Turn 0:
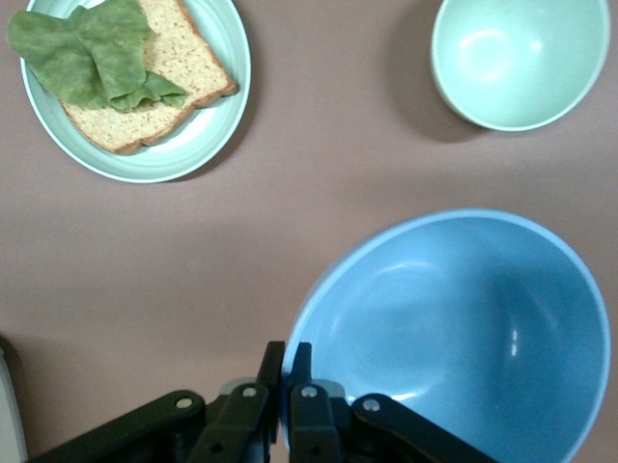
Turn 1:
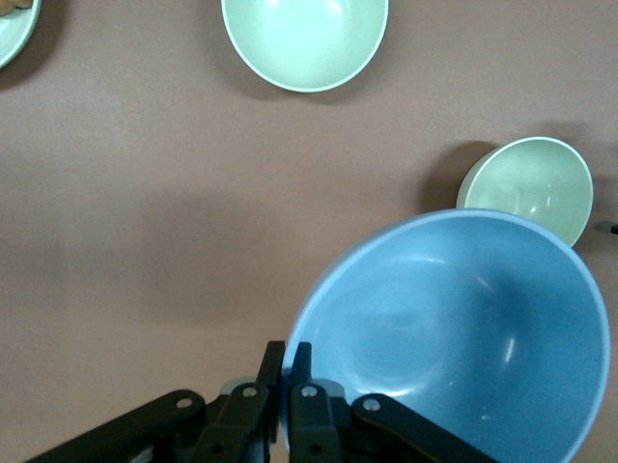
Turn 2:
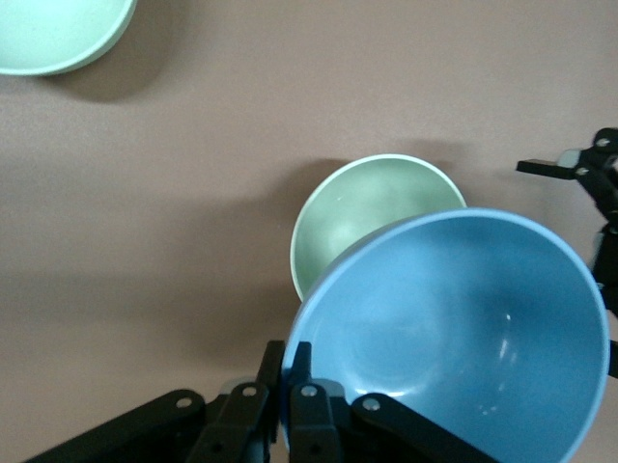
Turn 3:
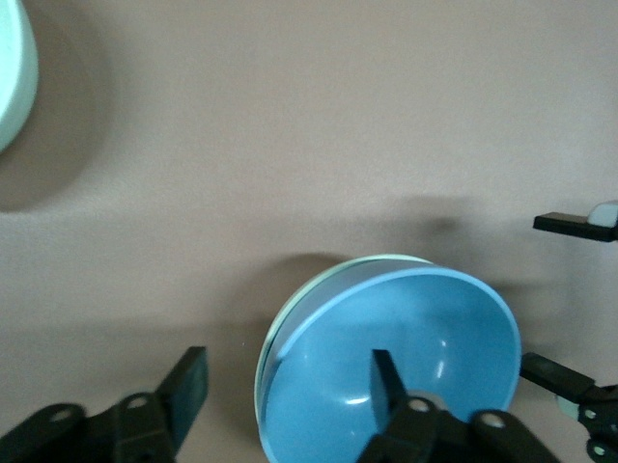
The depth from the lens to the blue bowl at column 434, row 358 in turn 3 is 22 centimetres.
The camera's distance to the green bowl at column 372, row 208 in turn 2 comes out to 30 centimetres.
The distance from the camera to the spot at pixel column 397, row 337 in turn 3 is 23 centimetres.
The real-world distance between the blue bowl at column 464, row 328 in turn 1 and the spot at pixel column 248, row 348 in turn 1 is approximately 29 centimetres.
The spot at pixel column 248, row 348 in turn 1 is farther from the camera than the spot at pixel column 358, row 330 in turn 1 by 24 centimetres.
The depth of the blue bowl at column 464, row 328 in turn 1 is 18 centimetres.
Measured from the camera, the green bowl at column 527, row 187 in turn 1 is 40 centimetres away.
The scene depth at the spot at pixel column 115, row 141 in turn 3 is 21 centimetres.
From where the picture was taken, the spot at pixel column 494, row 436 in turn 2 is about 17 centimetres away.
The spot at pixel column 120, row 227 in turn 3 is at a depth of 21 centimetres.
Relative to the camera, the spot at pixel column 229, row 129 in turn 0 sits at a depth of 33 centimetres.
